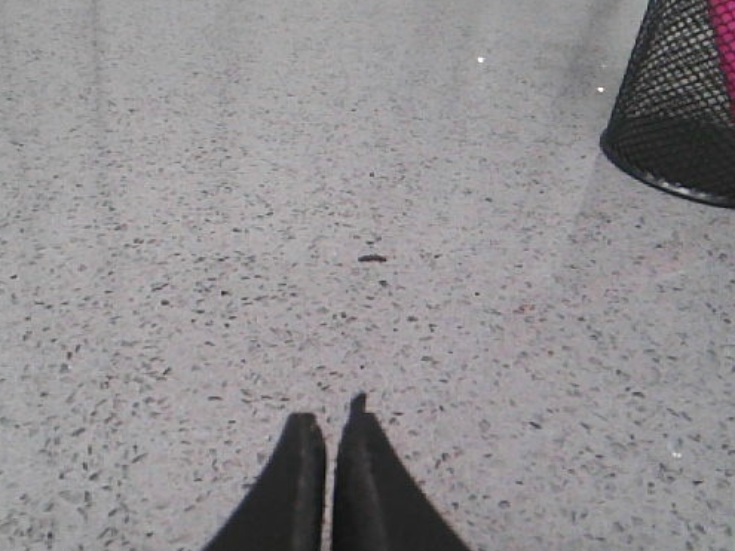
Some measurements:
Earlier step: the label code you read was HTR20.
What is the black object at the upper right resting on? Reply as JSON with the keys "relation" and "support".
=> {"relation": "on", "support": "speckled grey surface"}
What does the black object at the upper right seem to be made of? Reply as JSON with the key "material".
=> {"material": "metal mesh"}
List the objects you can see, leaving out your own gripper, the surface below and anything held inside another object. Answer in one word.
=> Container
Guess how far the spot at (30, 355) is from the lens. In cm, please. No need to be exact. Digits only.
=> 18
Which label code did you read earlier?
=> The code was HTR20.
